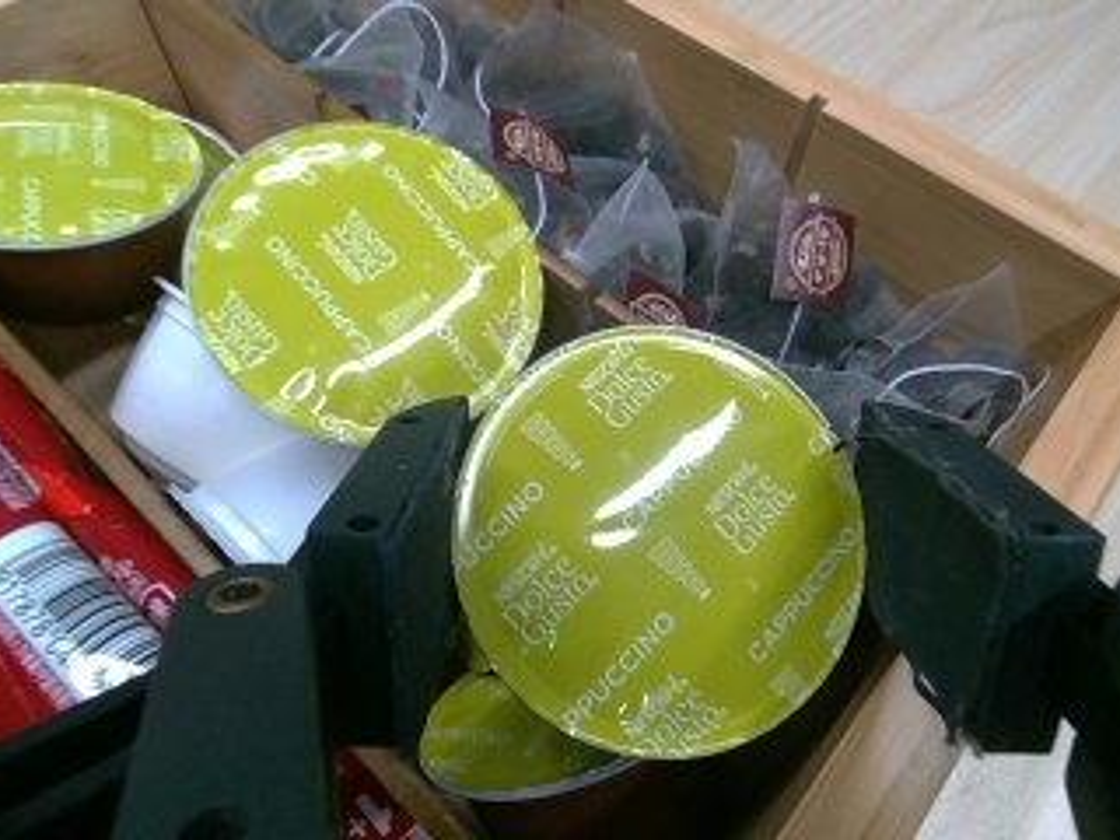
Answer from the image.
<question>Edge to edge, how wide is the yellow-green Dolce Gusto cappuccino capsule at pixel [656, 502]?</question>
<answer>5 cm</answer>
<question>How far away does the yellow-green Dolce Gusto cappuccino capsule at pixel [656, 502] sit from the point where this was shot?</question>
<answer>9 cm</answer>
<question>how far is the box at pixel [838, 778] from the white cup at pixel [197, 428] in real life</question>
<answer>12 cm</answer>
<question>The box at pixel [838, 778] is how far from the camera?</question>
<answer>9 cm</answer>
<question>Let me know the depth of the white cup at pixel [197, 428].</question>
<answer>14 cm</answer>
